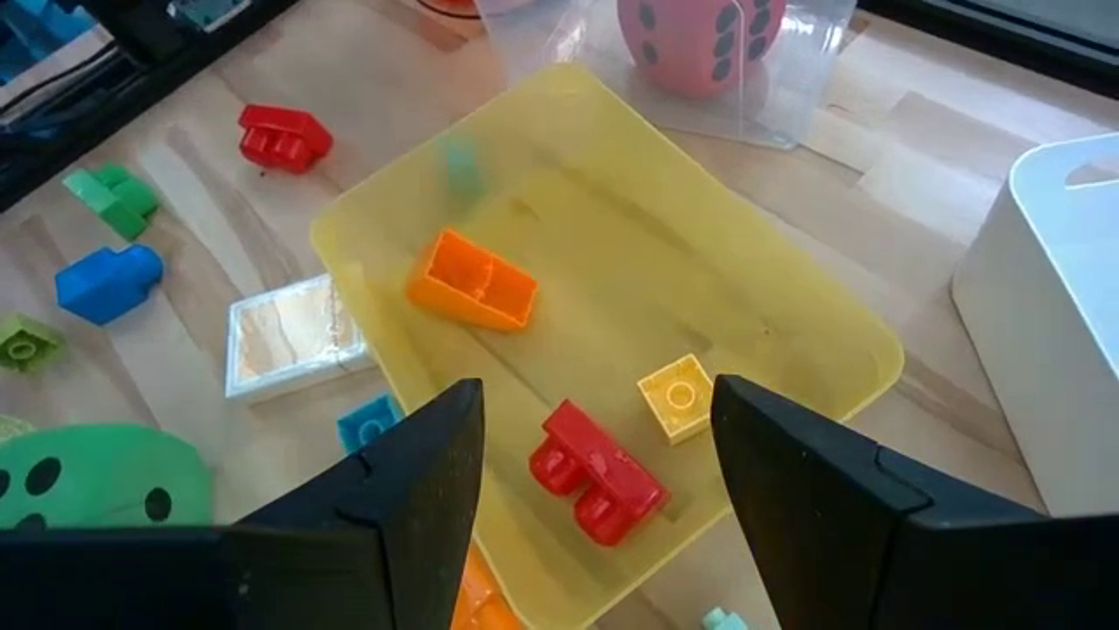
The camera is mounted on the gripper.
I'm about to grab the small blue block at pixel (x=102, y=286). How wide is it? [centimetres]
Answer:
4.4 centimetres
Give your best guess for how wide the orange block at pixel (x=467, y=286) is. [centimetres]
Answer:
4.2 centimetres
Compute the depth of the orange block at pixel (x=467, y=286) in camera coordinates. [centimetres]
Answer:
31.7 centimetres
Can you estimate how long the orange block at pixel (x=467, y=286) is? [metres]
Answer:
0.067 metres
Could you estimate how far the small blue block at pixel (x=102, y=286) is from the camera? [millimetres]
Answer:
380 millimetres
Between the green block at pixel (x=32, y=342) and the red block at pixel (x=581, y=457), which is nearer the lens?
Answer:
the red block
